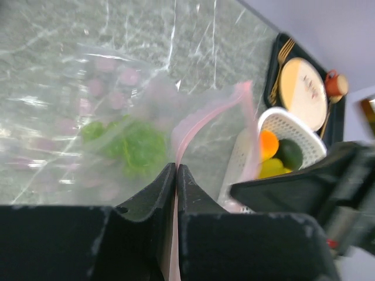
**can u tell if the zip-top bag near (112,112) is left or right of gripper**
left

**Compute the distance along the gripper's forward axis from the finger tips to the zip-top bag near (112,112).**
approximately 0.189 m

